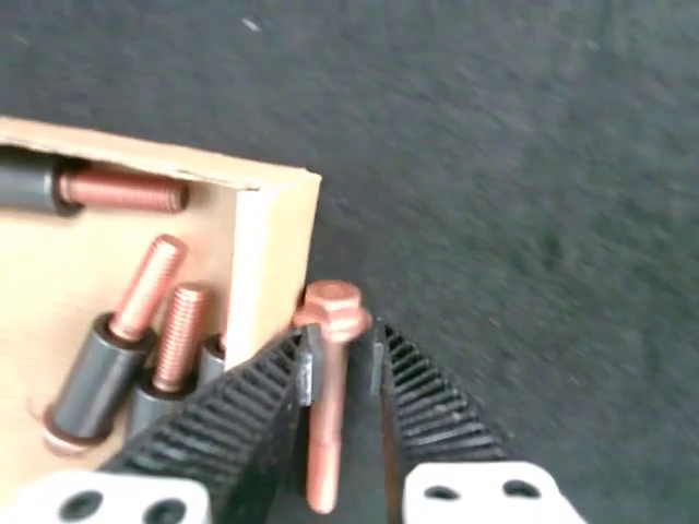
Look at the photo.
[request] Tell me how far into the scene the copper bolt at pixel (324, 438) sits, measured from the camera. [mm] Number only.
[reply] 144
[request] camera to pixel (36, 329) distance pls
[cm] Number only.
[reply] 16.4
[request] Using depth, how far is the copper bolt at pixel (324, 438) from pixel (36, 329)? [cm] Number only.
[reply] 10.3
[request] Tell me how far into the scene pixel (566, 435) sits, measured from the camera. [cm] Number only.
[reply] 15.4
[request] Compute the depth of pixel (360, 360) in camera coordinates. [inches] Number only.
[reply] 6.1
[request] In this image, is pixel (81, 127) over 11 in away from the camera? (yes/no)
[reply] No
